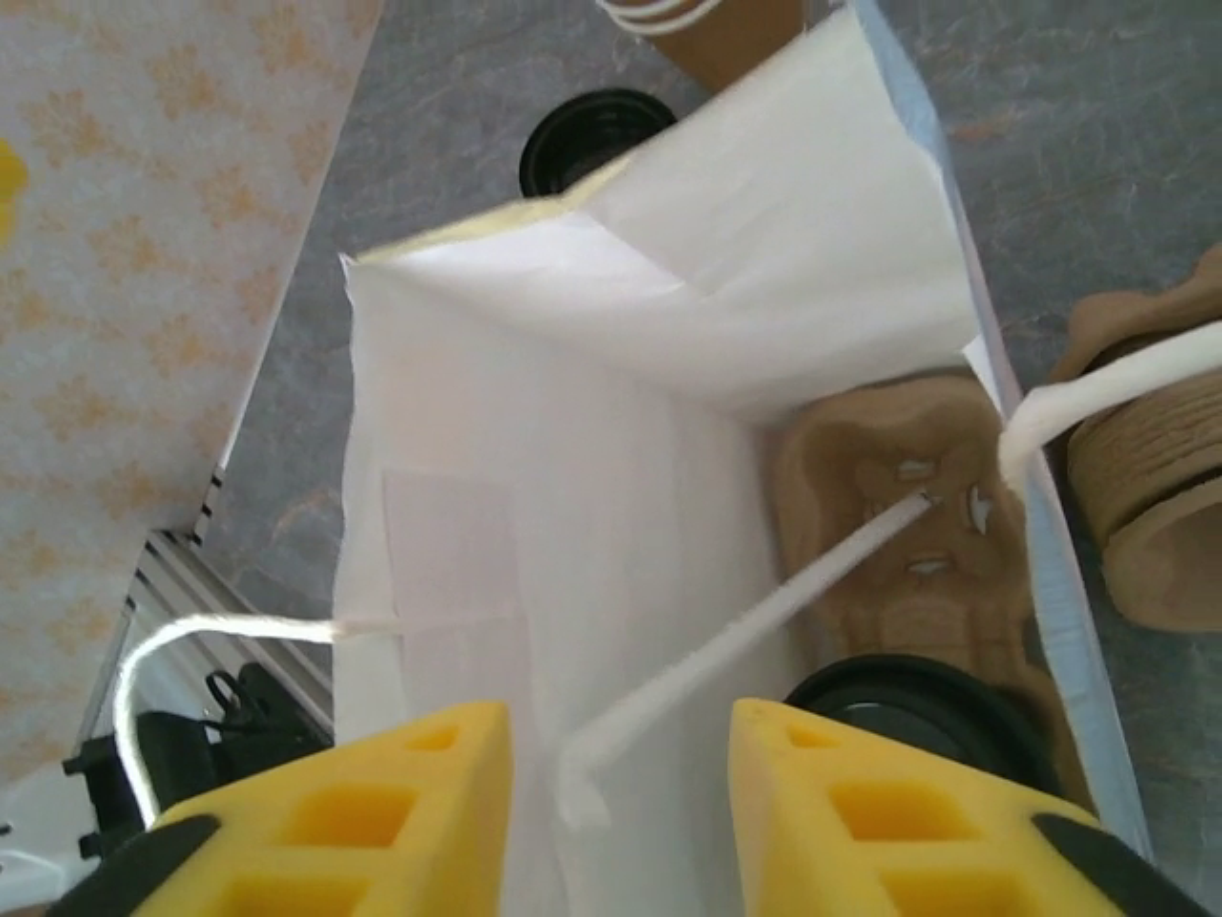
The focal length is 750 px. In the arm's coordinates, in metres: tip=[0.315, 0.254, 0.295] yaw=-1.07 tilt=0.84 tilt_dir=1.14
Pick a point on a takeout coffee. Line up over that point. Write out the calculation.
Takeout coffee: pixel (917, 698)
Spot straight below the gripper: (917, 650)
Gap right in the image ≈ 0.001 m
Gap up in the image ≈ -0.012 m
Image right, in the arm's axes = (cos(yaw), sin(yaw)) = (cos(-1.07), sin(-1.07)) = (0.480, -0.877)
Image up, in the arm's axes = (-sin(yaw), cos(yaw)) = (0.877, 0.480)
Move = gap right · image right + gap up · image up = 0.001 · (0.480, -0.877) + (-0.012) · (0.877, 0.480) = (-0.010, -0.007) m
New position = tip + move = (0.315, 0.254) + (-0.010, -0.007) = (0.305, 0.247) m
Distance to move = √((-0.010)² + (-0.007)²) = 0.012 m
Lined up already (within 0.02 m)? 0.012 < 0.02, so yes
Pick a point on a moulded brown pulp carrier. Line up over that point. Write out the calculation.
Moulded brown pulp carrier: pixel (888, 488)
Spot straight below the gripper: (917, 650)
Gap right in the image ≈ -0.031 m
Gap up in the image ≈ 0.065 m
Image right, in the arm's axes = (cos(yaw), sin(yaw)) = (cos(-1.07), sin(-1.07)) = (0.480, -0.877)
Image up, in the arm's axes = (-sin(yaw), cos(yaw)) = (0.877, 0.480)
Move = gap right · image right + gap up · image up = -0.031 · (0.480, -0.877) + 0.065 · (0.877, 0.480) = (0.042, 0.058) m
New position = tip + move = (0.315, 0.254) + (0.042, 0.058) = (0.357, 0.312) m
Distance to move = √(0.042² + 0.058²) = 0.072 m
Lined up already (within 0.02 m)? 0.072 ≥ 0.02, so no
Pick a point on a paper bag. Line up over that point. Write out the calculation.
Paper bag: pixel (575, 480)
Spot straight below the gripper: (917, 650)
Gap right in the image ≈ -0.079 m
Gap up in the image ≈ 0.051 m
Image right, in the arm's axes = (cos(yaw), sin(yaw)) = (cos(-1.07), sin(-1.07)) = (0.480, -0.877)
Image up, in the arm's axes = (-sin(yaw), cos(yaw)) = (0.877, 0.480)
Move = gap right · image right + gap up · image up = -0.079 · (0.480, -0.877) + 0.051 · (0.877, 0.480) = (0.007, 0.094) m
New position = tip + move = (0.315, 0.254) + (0.007, 0.094) = (0.322, 0.348) m
Distance to move = √(0.007² + 0.094²) = 0.094 m
Lined up already (within 0.02 m)? 0.094 ≥ 0.02, so no
